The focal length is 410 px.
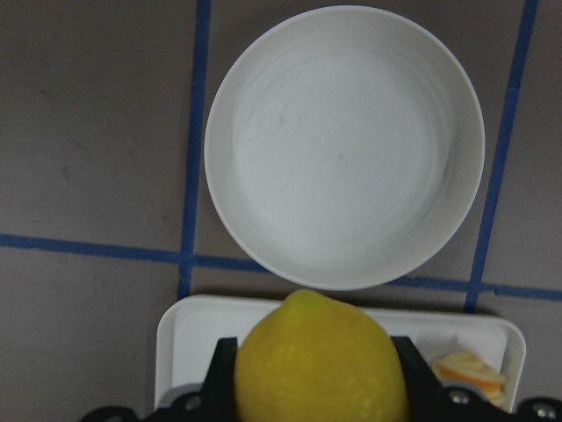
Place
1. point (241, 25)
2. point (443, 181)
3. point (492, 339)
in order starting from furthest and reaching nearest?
1. point (492, 339)
2. point (443, 181)
3. point (241, 25)

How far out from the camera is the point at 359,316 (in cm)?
14.1

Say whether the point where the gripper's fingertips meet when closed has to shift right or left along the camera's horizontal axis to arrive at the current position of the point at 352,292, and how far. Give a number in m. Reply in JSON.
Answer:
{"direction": "right", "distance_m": 0.045}

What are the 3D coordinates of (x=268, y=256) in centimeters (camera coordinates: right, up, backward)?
(-1.1, -3.4, -30.4)

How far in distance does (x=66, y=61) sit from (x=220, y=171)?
0.134 m

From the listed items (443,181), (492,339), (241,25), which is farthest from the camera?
(492,339)

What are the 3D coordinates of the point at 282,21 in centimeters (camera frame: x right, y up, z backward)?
(0.0, 13.5, -29.1)

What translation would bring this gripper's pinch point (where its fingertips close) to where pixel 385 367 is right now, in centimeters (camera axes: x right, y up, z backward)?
(2.0, 1.0, 3.5)

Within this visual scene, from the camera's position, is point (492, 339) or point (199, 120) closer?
point (199, 120)

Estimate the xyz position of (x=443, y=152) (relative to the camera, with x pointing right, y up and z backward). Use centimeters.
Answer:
(12.1, 4.4, -30.7)

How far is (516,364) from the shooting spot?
34.7cm

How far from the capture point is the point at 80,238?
316mm

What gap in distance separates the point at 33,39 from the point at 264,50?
6.45 inches

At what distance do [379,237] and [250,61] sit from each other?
0.162 meters

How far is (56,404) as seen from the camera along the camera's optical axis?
34.4 cm

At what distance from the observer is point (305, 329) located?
132mm

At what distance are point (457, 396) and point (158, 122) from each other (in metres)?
0.263

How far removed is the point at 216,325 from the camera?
0.333 metres

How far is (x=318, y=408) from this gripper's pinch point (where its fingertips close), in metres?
0.045

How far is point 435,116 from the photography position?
30.2 cm

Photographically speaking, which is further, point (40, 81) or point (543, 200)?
point (543, 200)

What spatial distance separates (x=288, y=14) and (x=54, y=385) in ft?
1.147

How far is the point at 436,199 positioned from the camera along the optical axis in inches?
12.31

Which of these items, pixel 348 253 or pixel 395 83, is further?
pixel 348 253

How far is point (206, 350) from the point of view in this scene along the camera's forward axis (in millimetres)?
337

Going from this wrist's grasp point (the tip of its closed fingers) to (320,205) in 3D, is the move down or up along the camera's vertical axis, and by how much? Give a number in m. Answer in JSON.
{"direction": "up", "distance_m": 0.062}

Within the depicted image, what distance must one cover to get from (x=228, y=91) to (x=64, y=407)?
0.296m
